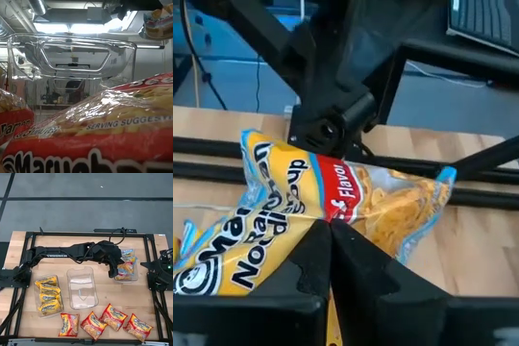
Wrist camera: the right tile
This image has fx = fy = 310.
Compare the blue-edged packet @ (275,239) with the spot at (195,70): which one is closer to the camera?
A: the blue-edged packet @ (275,239) B: the spot at (195,70)
-> A
How far is the spot at (413,145) from me, looking through this camera?
A: 60.4 cm B: 33.6 cm
-> A
whether the spot at (303,208) is farther from the viewer than the spot at (238,50)
A: No B: Yes
-> A
Range to the spot at (293,263)?
A: 7.0 cm B: 13.5 cm
-> A
Estimate how far from the lens the spot at (497,68) is.
A: 76.8 cm B: 146.2 cm
-> A
